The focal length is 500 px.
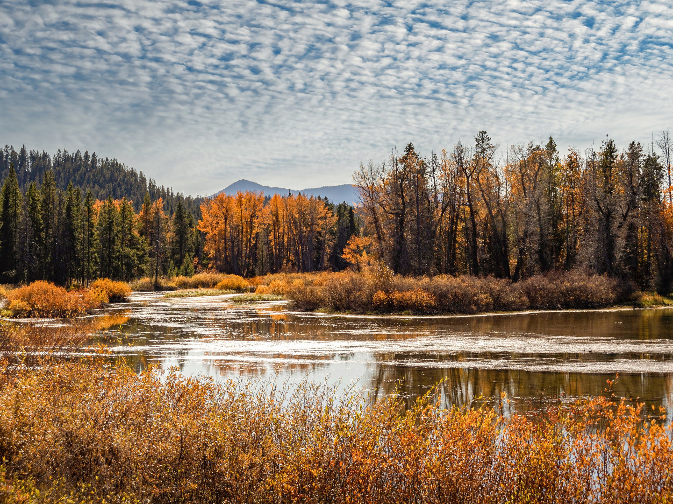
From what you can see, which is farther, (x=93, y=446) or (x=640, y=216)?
(x=640, y=216)

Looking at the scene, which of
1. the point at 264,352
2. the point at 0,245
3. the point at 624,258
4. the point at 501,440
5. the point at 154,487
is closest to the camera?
the point at 154,487

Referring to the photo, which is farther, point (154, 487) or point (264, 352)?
point (264, 352)

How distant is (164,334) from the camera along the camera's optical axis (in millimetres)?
23861

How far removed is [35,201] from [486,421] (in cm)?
8370

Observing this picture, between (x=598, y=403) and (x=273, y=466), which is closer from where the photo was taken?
(x=273, y=466)

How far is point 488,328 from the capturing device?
90.0 ft

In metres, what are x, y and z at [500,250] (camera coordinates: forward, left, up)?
(52.95, -16.83, 0.16)

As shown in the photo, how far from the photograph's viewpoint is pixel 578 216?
56.7m

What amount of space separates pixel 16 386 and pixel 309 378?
25.3ft

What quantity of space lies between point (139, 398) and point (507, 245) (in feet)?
172

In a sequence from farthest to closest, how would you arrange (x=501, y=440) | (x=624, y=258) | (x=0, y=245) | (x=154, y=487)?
(x=0, y=245) → (x=624, y=258) → (x=501, y=440) → (x=154, y=487)

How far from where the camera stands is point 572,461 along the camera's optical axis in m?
7.17

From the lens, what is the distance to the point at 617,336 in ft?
79.0

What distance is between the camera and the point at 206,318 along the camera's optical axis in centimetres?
3210

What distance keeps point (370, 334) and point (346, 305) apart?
1170cm

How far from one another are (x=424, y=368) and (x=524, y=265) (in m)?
41.4

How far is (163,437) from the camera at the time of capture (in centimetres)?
665

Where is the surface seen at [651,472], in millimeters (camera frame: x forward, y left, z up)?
(6267, -3732, -2628)

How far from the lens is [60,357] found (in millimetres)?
14059

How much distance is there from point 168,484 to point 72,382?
3.85 metres

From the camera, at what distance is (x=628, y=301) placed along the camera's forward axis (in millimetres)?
43371

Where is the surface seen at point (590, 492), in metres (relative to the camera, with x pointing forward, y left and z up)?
(6.24, -3.02, -2.89)
